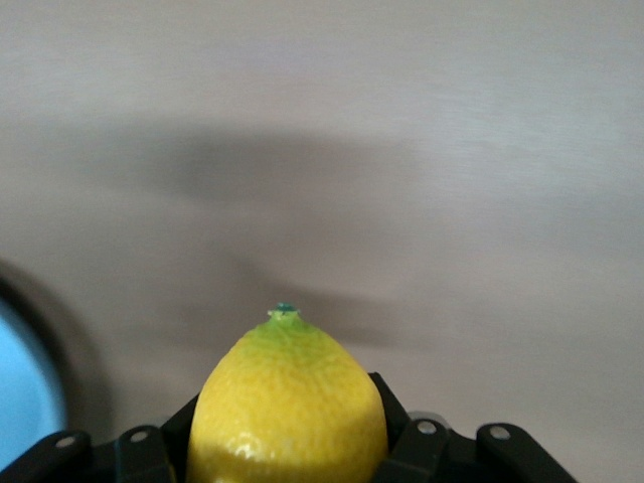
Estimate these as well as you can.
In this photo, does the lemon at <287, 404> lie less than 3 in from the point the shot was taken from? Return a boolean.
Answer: false
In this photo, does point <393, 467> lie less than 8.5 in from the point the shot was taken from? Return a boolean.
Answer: true
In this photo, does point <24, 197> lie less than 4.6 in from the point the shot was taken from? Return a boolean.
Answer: false
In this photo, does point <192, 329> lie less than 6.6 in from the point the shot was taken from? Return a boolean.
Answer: false
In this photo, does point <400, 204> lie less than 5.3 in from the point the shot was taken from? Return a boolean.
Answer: false
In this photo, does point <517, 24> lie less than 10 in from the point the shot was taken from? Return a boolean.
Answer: true
